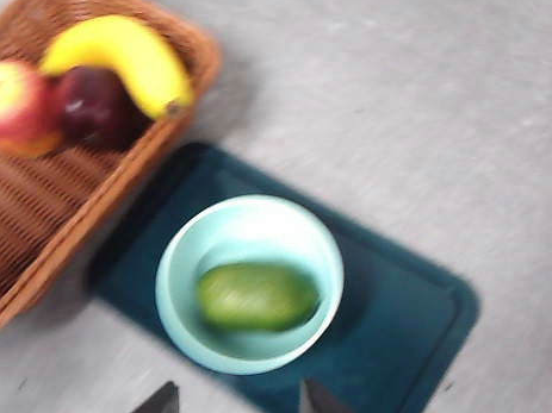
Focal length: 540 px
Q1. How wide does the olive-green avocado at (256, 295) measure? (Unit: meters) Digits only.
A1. 0.046

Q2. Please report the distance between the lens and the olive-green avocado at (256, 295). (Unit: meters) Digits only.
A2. 0.352

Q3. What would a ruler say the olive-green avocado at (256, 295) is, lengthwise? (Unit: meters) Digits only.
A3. 0.084

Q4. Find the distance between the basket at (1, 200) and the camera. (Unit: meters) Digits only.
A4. 0.452

